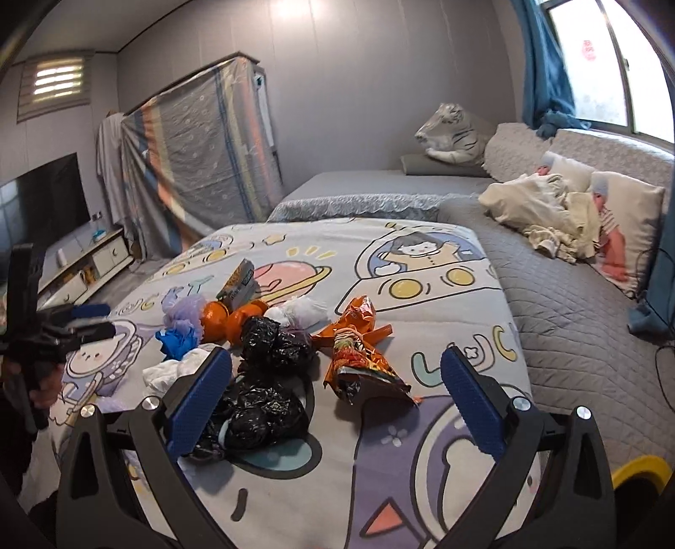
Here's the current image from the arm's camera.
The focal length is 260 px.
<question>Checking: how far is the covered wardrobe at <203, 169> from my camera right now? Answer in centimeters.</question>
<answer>180.7cm</answer>
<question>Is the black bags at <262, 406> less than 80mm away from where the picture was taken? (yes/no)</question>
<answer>no</answer>
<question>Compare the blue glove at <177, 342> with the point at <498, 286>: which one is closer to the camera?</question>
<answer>the blue glove at <177, 342></answer>
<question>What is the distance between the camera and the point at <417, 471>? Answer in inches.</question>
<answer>5.6in</answer>
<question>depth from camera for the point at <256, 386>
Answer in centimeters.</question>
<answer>22.4cm</answer>
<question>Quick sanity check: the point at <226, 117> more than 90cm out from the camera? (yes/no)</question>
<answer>yes</answer>
